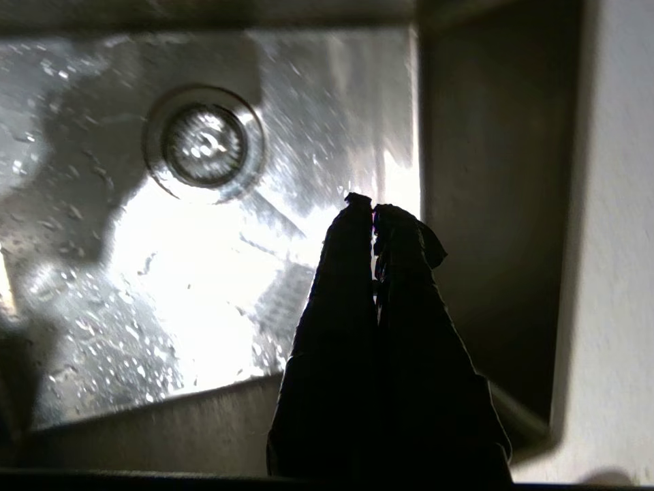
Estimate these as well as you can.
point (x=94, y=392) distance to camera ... 47.1 centimeters
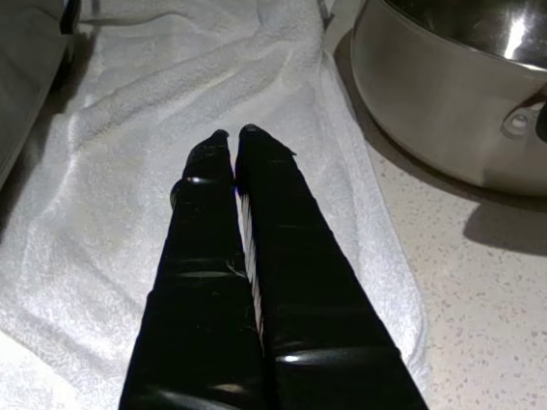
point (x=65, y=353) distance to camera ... 32.0 centimeters
